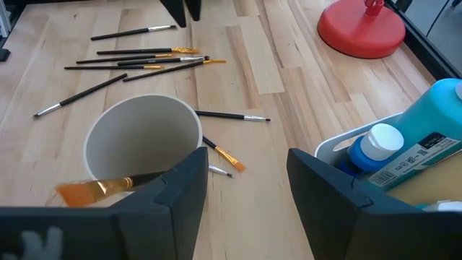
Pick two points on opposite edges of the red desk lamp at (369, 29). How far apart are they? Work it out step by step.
Actual span ~ 14.6 cm
Endpoints: (317, 29), (404, 29)
Span in pixels = 404 - 317 = 87 px
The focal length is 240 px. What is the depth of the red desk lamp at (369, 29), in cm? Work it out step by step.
Distance from the camera = focal length * actual span / span in pixels = 240 * 14.6 / 87 = 40.3 cm
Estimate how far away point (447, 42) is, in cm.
177.0
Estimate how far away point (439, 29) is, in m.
1.855
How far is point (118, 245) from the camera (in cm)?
3.7
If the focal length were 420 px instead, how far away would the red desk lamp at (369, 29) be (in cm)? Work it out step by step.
Distance from the camera = focal length * actual span / span in pixels = 420 * 14.6 / 87 = 70.5 cm
